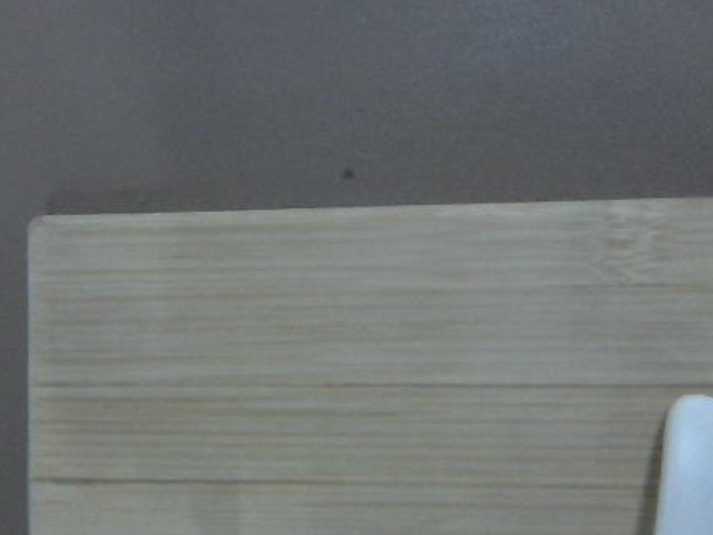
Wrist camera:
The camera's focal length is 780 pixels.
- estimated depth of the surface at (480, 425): 0.181 metres
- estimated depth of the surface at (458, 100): 0.196 metres
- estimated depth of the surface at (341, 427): 0.184 metres
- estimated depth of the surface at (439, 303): 0.182 metres
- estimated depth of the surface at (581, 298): 0.178 metres
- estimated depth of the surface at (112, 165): 0.207 metres
